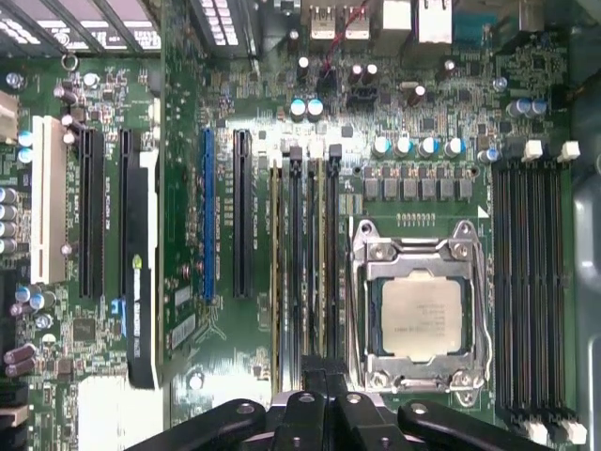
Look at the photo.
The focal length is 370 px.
> By how much does the camera's distance to the surface at (499, 55) exceed its distance to the surface at (140, 318)?
Close to 7.8 centimetres.
> What's the distance from my viewpoint to the surface at (275, 269)?
It's 18.9 centimetres away.
> What depth would a depth sensor at the camera report for the surface at (553, 119)?
I'd estimate 21.1 centimetres.
> Depth reading at the surface at (325, 314)?
The camera is 20.3 centimetres from the surface at (325, 314).
